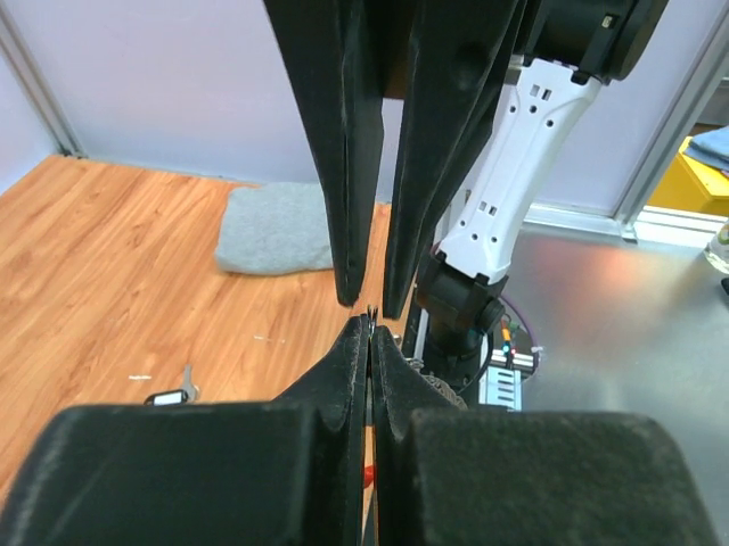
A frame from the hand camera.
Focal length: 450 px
[request] What distance is point (x=13, y=218) from the camera at (inches)?
[reply] 27.5
[request] Need the farther of point (x=532, y=109) and point (x=236, y=63) from the camera.
[reply] point (x=236, y=63)
[request] Ranking point (x=156, y=375) and point (x=302, y=57) by distance from the camera, which comes out farther?
[reply] point (x=156, y=375)
[request] What's the camera's distance to point (x=674, y=98) (inches)?
[reply] 22.9
[request] For this image, determine the depth of point (x=255, y=339). Use inches.
[reply] 22.1
[request] Point (x=156, y=375) from point (x=674, y=98), distance (inches)?
[reply] 29.5
